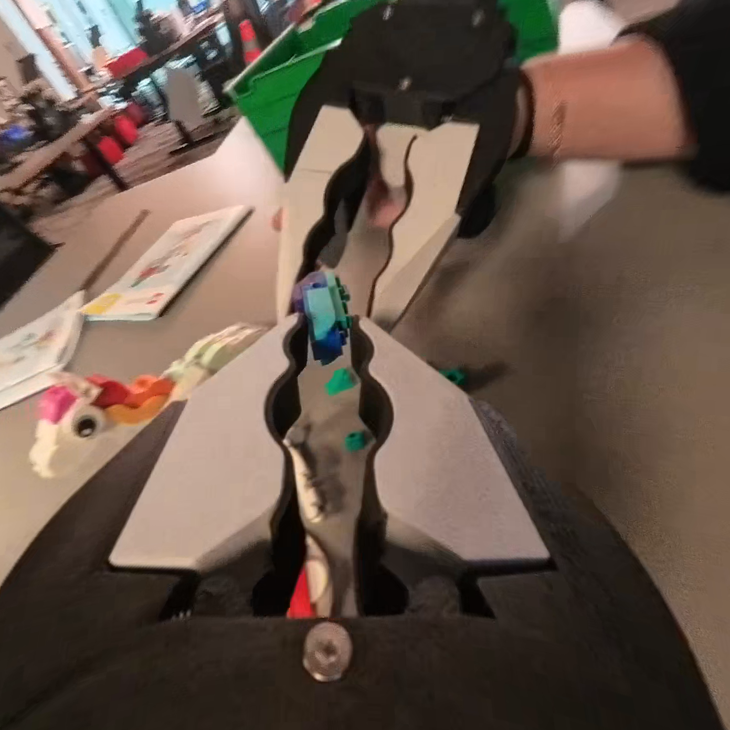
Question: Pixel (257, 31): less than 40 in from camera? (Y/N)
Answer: N

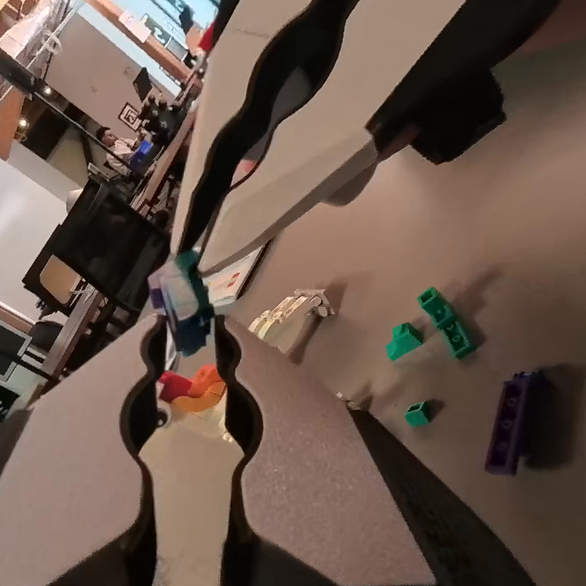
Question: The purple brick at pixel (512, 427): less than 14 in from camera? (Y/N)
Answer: Y

